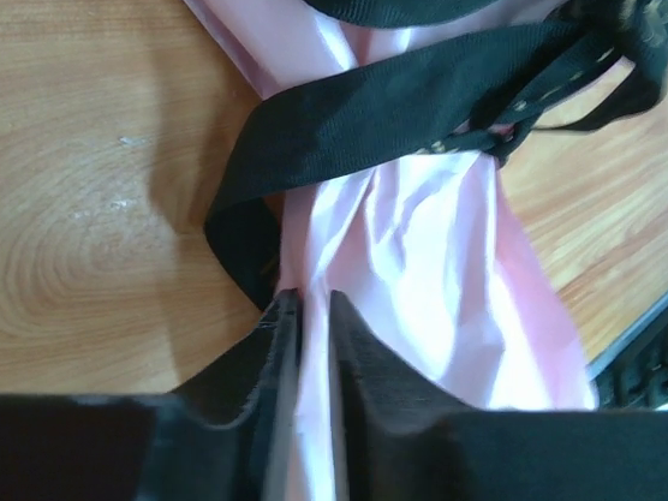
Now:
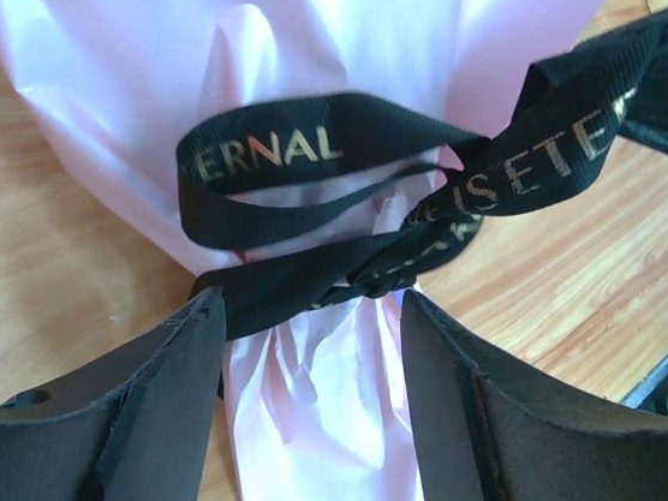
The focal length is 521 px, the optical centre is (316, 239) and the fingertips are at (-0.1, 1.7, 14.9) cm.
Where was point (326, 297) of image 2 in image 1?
[450, 139]
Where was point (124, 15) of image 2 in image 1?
out of view
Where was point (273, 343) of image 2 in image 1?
[367, 195]
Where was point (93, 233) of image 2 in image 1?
[118, 19]
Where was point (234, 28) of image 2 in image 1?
out of view
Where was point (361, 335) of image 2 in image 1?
[459, 208]
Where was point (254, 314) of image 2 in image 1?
[360, 146]
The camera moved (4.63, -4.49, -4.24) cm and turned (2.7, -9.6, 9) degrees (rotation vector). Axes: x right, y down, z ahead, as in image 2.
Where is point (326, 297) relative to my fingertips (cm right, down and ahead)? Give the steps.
Same point in image 1: (450, 139)
Lens distortion: small
Corrected for the turn = (450, 139) rotated by (-2.7, 9.6, -9) degrees = (529, 132)
Parallax in x = 529 - 326 = 203 px
Pixels from centre = 529 - 316 = 213 px
Depth = (focal length × move right - pixels from centre × move ahead) / parallax = (521 × 4.63 - 213 × (-4.24)) / 203 = (2412.23 - (-903.12)) / 203 = 3315.35 / 203 = 16.3 cm
Right of the camera = (x - centre x) × depth / focal length = (326 - 316) × 16.3 / 521 = 0.3 cm
Down from the camera = (y - centre y) × depth / focal length = (297 - 239) × 16.3 / 521 = 1.8 cm
Offset = (right, down, depth) - fingertips = (0.3, 1.8, 16.3) - (-0.1, 1.7, 14.9) = (0.4, 0.1, 1.4) cm
Between the fingers? maybe
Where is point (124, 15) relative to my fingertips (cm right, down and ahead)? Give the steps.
Same point in image 1: out of view, so can't triangulate
Depth by eye ≈ 14.3 cm
Right of the camera = (x - centre x) × depth / focal length = (124 - 316) × 14.3 / 521 = -5.3 cm
Down from the camera = (y - centre y) × depth / focal length = (15 - 239) × 14.3 / 521 = -6.1 cm
Offset = (right, down, depth) - fingertips = (-5.3, -6.1, 14.3) - (-0.1, 1.7, 14.9) = (-5.2, -7.8, -0.6) cm
Between the fingers? no
